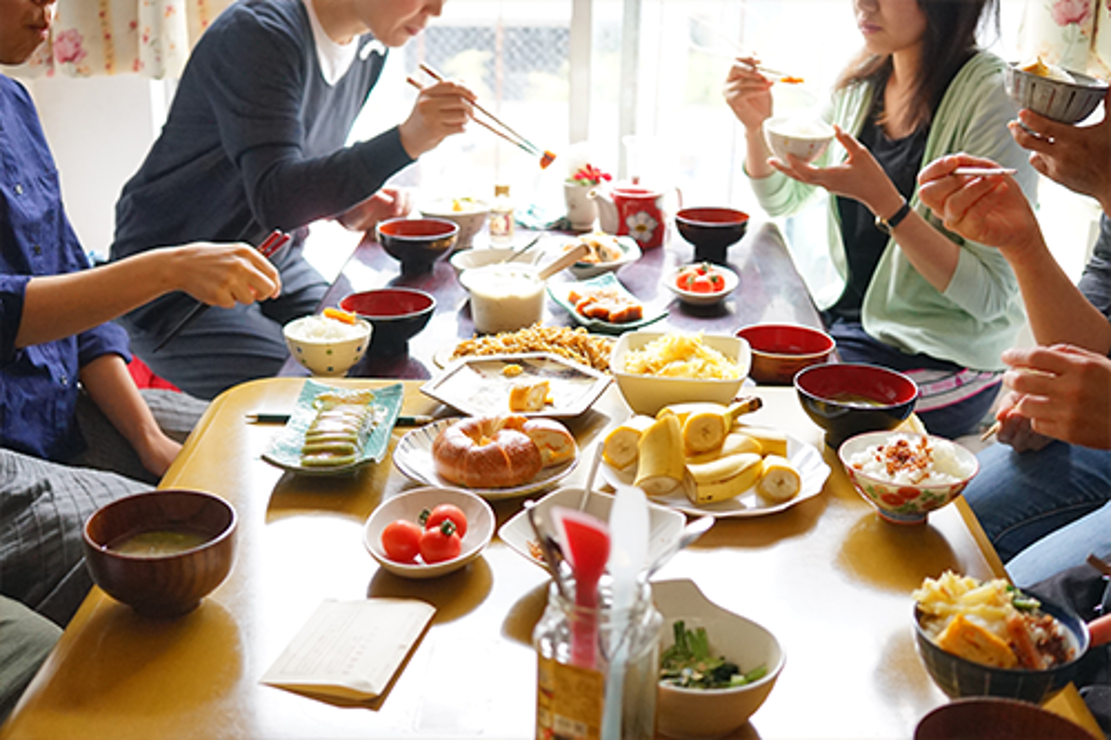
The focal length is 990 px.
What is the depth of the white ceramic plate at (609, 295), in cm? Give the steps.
Endpoints: (547, 290), (670, 301)
Physical size ≈ 24.3 cm
Size in pixels = √((670 - 547)² + (301 - 290)²) = 123 px
Distance from the camera = focal length × physical size / size in pixels = 990 × 24.3 / 123 = 195.6 cm
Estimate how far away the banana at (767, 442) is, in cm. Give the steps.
Endpoints: (732, 432), (787, 438)
Physical size ≈ 7.1 cm
Size in pixels = √((787 - 732)² + (438 - 432)²) = 55 px
Distance from the camera = focal length × physical size / size in pixels = 990 × 7.1 / 55 = 127.8 cm
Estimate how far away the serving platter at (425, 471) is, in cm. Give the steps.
Endpoints: (398, 441), (564, 479)
Physical size ≈ 21.9 cm
Size in pixels = √((564 - 398)² + (479 - 441)²) = 170 px
Distance from the camera = focal length × physical size / size in pixels = 990 × 21.9 / 170 = 127.5 cm
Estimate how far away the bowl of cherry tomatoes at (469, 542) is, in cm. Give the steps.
Endpoints: (361, 533), (493, 532)
Physical size ≈ 14.7 cm
Size in pixels = √((493 - 361)² + (533 - 532)²) = 132 px
Distance from the camera = focal length × physical size / size in pixels = 990 × 14.7 / 132 = 110.2 cm
